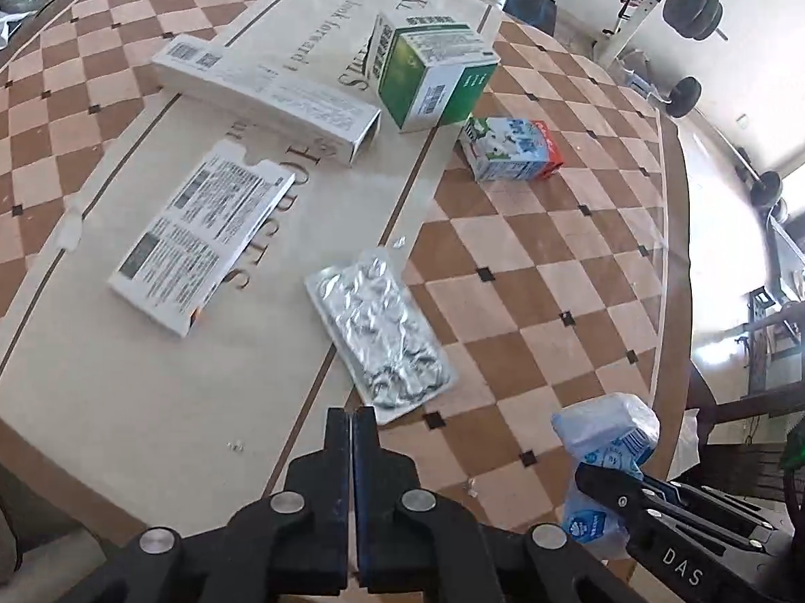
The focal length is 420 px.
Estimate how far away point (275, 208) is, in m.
0.311
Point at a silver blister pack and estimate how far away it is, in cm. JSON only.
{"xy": [381, 347], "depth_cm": 29.0}
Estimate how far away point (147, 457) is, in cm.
25.2
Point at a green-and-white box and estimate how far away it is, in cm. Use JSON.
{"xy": [427, 73], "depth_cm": 28.8}
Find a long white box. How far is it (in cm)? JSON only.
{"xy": [268, 97], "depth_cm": 30.5}
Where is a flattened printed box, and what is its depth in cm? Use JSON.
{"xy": [200, 238], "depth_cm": 28.4}
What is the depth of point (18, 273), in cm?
26.7
